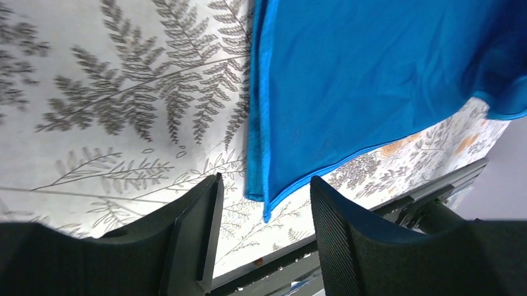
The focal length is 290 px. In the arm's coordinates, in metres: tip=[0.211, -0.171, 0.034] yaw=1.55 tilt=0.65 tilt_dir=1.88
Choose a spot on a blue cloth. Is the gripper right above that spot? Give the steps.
Blue cloth: at (377, 52)
Where the gripper would land: (238, 151)
Error right in the image ~ 0.109 m
Error up in the image ~ 0.035 m
Image right, in the arm's axes = (cos(yaw), sin(yaw)) = (cos(1.55), sin(1.55)) = (0.021, 1.000)
Image up, in the arm's axes = (-sin(yaw), cos(yaw)) = (-1.000, 0.021)
Move = error right * image right + error up * image up = 0.109 * (0.021, 1.000) + 0.035 * (-1.000, 0.021) = (-0.033, 0.110) m
New position = tip + move = (0.211, -0.171) + (-0.033, 0.110) = (0.178, -0.061) m
Distance to move = sqrt((-0.033)**2 + 0.110**2) = 0.115 m
Lined up (within 0.02 m)? 0.115 >= 0.02, so no
